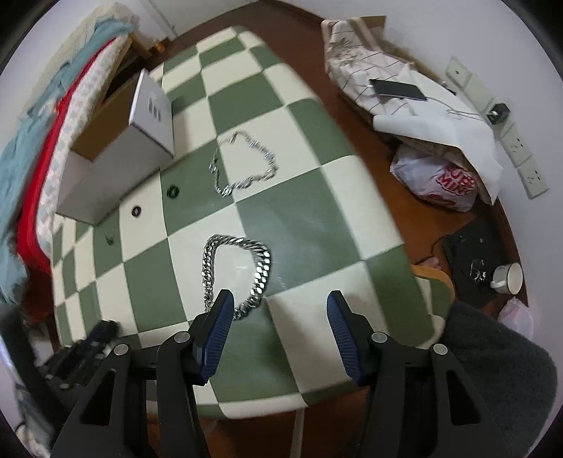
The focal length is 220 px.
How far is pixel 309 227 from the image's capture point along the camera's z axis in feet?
0.519

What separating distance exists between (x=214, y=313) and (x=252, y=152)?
0.472ft

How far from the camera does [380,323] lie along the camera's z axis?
134 millimetres

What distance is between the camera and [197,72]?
23.6 cm

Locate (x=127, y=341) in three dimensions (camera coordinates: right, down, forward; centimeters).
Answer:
(-17.1, 11.5, 17.9)

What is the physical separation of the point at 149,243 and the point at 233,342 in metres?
0.128

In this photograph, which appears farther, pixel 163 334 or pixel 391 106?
pixel 391 106

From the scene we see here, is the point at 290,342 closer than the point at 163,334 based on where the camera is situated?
Yes

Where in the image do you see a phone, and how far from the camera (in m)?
(397,89), 0.407 m

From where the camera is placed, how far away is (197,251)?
0.176 meters

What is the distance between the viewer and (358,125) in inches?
24.70

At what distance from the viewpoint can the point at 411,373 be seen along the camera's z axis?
5.9 centimetres

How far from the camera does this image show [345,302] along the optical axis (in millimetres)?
100

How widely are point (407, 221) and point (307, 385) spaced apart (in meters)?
0.547

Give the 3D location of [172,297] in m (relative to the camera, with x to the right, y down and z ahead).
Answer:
(-0.098, 0.052, 0.174)

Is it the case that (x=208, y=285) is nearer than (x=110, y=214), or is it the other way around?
(x=208, y=285)

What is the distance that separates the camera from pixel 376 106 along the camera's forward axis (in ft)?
1.473

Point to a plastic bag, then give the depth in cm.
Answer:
(436, 181), 42.0 cm

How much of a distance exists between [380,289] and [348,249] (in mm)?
38
